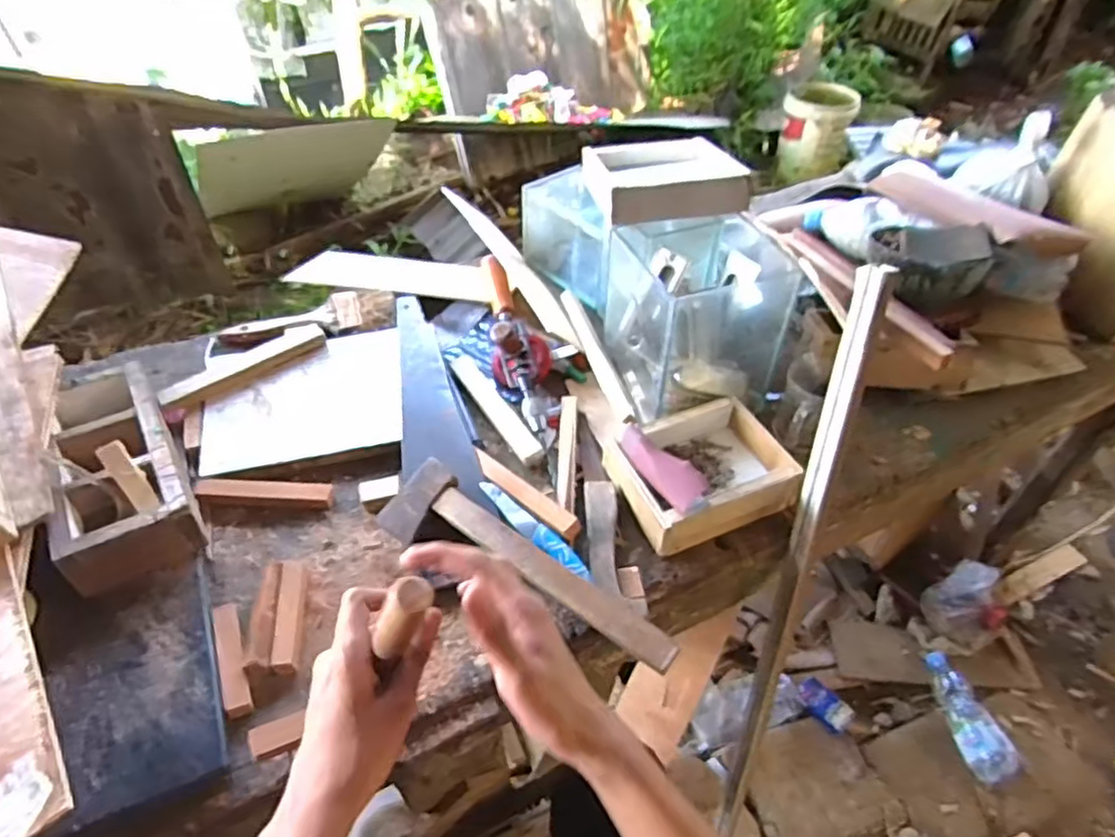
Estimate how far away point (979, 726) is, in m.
1.181
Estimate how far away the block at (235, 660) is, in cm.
56.3
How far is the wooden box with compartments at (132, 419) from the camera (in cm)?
65.3
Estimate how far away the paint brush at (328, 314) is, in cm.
87.4
